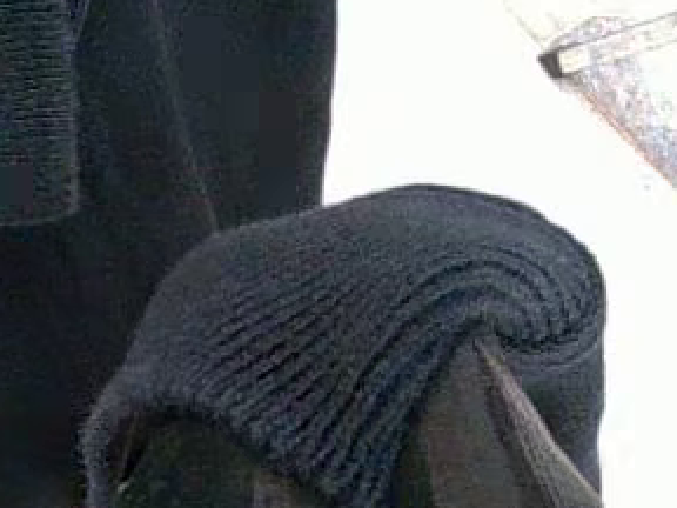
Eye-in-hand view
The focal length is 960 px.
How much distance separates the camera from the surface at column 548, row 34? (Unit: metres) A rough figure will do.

0.90 metres

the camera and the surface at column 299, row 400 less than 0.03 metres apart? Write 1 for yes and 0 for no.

0

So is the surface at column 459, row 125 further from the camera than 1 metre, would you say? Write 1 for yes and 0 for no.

0

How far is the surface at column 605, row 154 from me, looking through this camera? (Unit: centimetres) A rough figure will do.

85 centimetres

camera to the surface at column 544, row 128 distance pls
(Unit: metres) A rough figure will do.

0.86 metres

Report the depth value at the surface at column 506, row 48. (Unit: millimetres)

893 millimetres

